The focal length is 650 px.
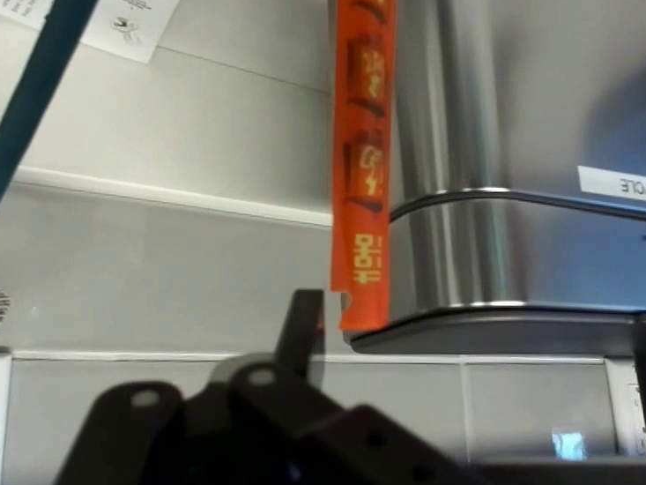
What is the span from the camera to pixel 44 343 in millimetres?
371

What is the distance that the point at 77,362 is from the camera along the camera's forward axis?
377 millimetres

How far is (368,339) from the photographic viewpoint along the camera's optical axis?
0.960ft

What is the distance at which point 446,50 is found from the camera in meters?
0.285

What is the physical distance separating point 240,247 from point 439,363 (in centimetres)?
18.4

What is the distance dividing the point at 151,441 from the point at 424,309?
17.1 cm

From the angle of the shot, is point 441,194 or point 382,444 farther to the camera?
point 441,194

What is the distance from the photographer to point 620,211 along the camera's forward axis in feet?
0.928

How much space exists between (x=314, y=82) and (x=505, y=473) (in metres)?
0.432

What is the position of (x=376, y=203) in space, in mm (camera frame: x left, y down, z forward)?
(-15, -11, 180)

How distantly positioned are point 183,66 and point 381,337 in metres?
0.257

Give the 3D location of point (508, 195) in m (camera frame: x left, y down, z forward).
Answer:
(-0.077, -0.020, 0.263)

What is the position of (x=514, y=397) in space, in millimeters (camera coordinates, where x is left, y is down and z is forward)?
(-161, 130, 532)

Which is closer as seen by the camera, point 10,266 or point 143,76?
point 10,266

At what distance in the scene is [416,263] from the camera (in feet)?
0.868

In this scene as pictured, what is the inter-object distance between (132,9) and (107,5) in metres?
0.014

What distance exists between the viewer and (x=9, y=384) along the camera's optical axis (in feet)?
1.170

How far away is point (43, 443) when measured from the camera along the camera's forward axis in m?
0.358

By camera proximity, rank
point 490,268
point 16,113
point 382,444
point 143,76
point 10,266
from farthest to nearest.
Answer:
1. point 143,76
2. point 10,266
3. point 490,268
4. point 16,113
5. point 382,444

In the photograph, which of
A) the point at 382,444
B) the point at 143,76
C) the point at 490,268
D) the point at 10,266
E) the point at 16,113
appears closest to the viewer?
the point at 382,444

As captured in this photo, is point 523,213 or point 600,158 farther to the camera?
point 600,158

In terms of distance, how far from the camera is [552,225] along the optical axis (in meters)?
0.265

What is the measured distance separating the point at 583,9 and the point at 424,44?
92 mm
